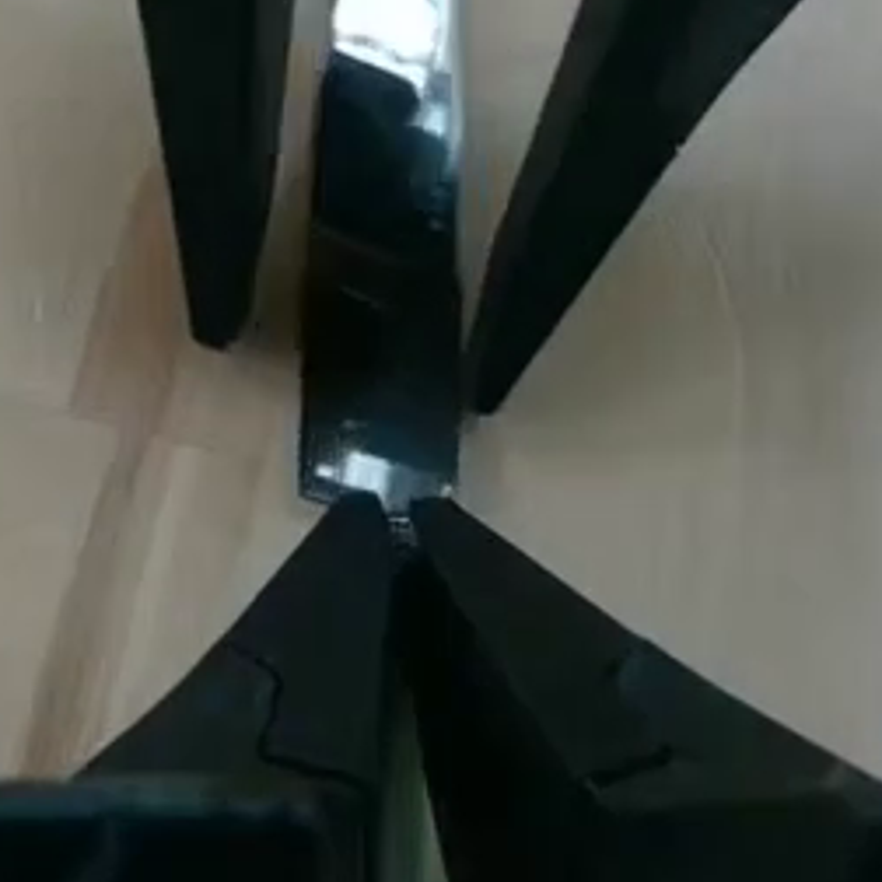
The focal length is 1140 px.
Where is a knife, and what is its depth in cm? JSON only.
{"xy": [379, 127], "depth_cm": 13.6}
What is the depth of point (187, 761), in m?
0.059
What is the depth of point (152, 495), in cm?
11.6
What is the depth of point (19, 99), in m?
0.135
